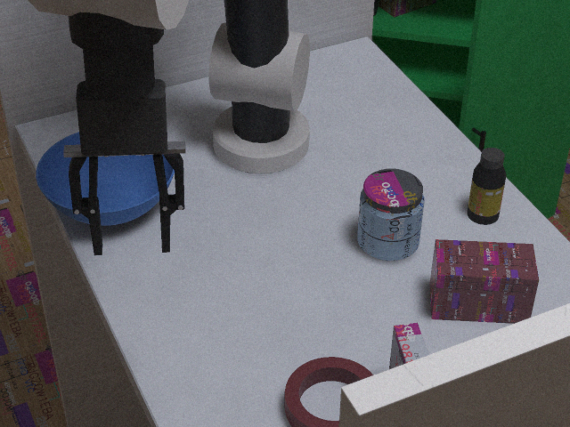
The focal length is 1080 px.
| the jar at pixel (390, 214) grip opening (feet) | 0.3 |
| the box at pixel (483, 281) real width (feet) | 0.4 |
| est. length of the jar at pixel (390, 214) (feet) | 0.4 |
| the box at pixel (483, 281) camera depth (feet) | 4.2 |
